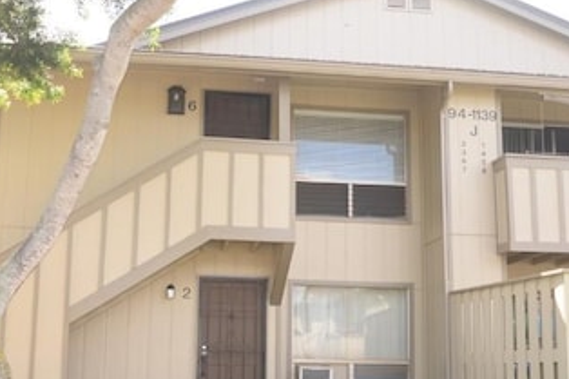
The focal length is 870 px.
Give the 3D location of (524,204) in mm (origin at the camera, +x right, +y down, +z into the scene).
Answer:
(3525, 222, 12994)

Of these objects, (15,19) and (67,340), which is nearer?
(15,19)

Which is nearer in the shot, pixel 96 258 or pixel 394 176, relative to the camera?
pixel 96 258

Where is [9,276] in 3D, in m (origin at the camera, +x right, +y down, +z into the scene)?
(-2.28, 0.72, 7.10)

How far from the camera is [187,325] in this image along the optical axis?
42.6ft

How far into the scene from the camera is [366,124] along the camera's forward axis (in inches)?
566

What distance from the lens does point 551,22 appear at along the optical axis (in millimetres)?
15211

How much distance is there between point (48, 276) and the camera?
11597 mm

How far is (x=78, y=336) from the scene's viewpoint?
41.3 feet

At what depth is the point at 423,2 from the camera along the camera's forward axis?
49.5 feet

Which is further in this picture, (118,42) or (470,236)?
(470,236)

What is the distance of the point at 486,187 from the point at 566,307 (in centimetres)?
381

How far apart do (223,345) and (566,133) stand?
6.75 m

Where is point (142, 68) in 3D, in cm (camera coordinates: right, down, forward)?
(-220, -187, 1344)

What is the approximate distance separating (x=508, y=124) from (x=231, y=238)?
5414 millimetres

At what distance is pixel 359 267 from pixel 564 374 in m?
4.52

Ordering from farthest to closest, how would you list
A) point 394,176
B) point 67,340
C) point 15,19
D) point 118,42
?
point 394,176, point 67,340, point 15,19, point 118,42

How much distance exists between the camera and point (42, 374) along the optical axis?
37.1 feet

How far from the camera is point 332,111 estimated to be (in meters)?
14.2

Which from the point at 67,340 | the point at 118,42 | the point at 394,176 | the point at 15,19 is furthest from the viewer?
the point at 394,176

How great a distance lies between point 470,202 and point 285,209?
2.93 meters

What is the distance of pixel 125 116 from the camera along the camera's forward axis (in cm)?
1347

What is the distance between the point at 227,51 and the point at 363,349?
5165 millimetres
